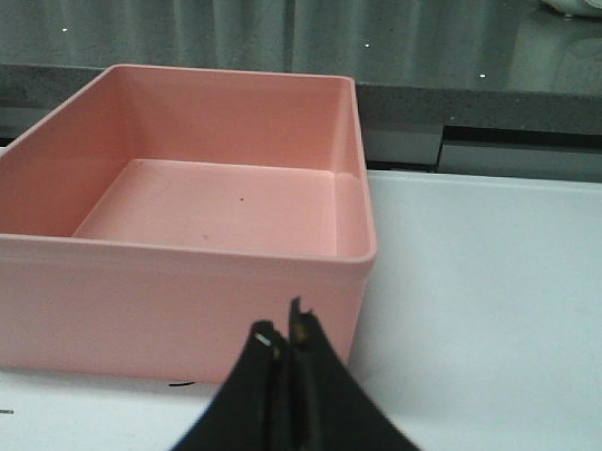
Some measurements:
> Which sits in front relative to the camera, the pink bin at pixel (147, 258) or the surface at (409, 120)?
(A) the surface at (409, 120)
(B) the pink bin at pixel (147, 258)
(B) the pink bin at pixel (147, 258)
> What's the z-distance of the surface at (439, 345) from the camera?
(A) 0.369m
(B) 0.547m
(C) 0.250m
(A) 0.369m
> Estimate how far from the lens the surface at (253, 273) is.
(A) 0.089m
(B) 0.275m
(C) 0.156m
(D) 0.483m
(B) 0.275m
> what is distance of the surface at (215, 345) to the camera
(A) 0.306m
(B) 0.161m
(A) 0.306m
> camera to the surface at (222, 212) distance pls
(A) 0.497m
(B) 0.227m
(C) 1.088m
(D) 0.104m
(A) 0.497m
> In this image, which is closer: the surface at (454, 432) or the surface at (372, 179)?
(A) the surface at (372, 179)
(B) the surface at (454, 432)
(B) the surface at (454, 432)
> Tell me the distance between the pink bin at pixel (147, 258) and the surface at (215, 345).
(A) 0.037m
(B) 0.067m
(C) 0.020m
(B) 0.067m
